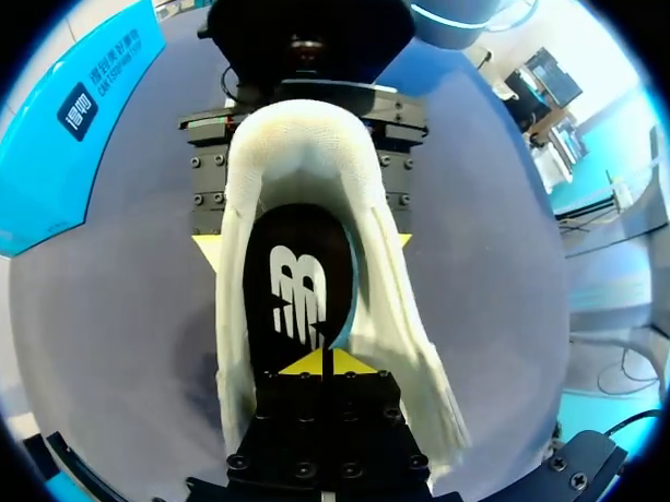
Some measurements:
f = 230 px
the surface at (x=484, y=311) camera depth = 18.5 cm
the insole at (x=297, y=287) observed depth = 11.0 cm
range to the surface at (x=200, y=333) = 13.8 cm
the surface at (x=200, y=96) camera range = 18.2 cm
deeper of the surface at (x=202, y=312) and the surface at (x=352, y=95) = the surface at (x=202, y=312)
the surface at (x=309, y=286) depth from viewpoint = 11.1 cm
